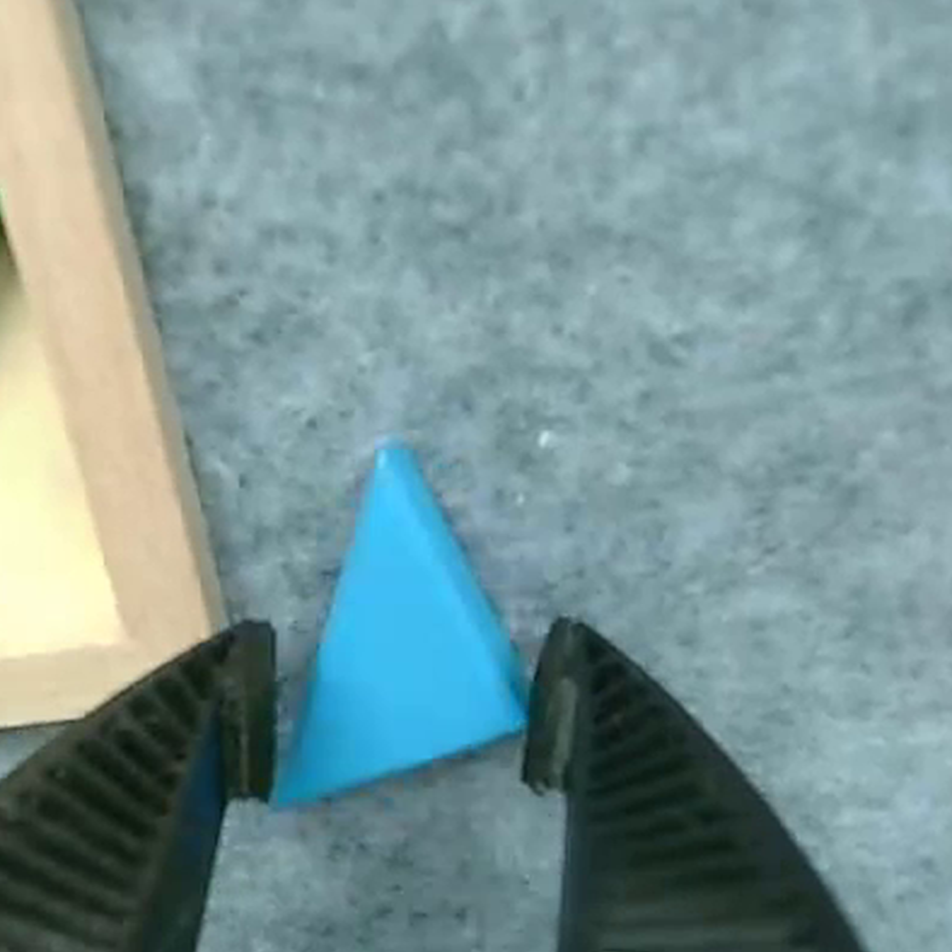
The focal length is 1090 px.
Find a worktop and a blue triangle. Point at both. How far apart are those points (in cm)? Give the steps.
Worktop: at (631, 160), depth ≈ 10.7 cm
Blue triangle: at (402, 643), depth ≈ 11.7 cm
Difference in the image plane ≈ 5.4 cm
Depth difference = 11.7 - 10.7 = 1.0 cm
Straight-line distance = √(difference in the image plane² + depth difference²) = √(5.4² + 1.0²) = 5.5 cm
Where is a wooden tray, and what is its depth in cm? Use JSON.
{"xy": [88, 353], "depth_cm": 10.9}
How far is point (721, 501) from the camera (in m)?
0.120
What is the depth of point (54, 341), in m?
0.109
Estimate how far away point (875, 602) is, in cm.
12.3
